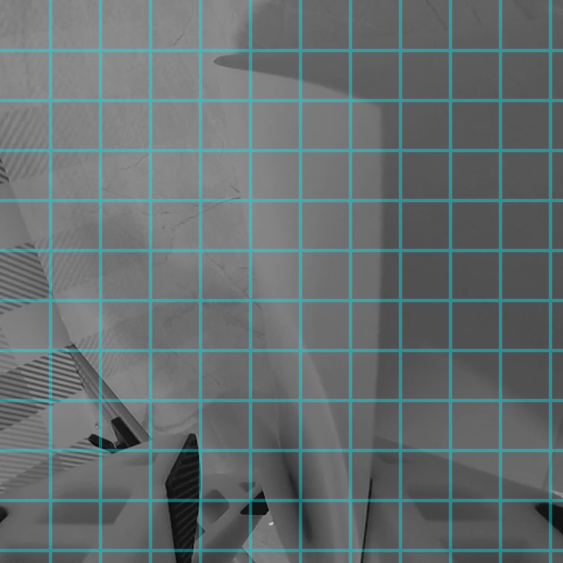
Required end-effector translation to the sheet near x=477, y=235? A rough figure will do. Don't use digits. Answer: Right: thirty-nine millimetres, up: forty-three millimetres, forward: thirteen millimetres
